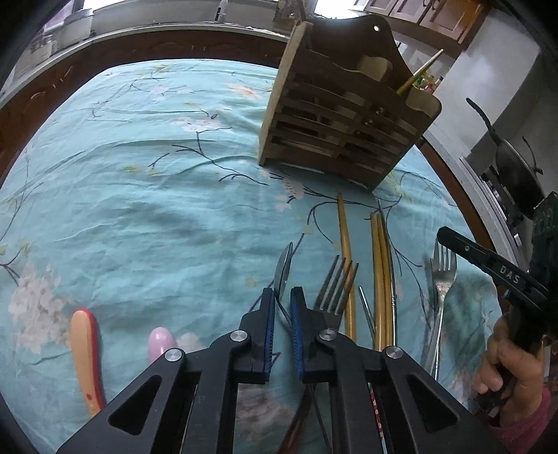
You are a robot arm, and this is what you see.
Question: Tell me the distance from the camera to the pink spoon located at (159, 344). [centimeters] Digits only.
Answer: 10.7

Question: Of the two, the surface at (121, 379) and the surface at (313, 268), which is closest to the camera?
Answer: surface at (121, 379)

Question: wooden utensil holder visible?
Answer: yes

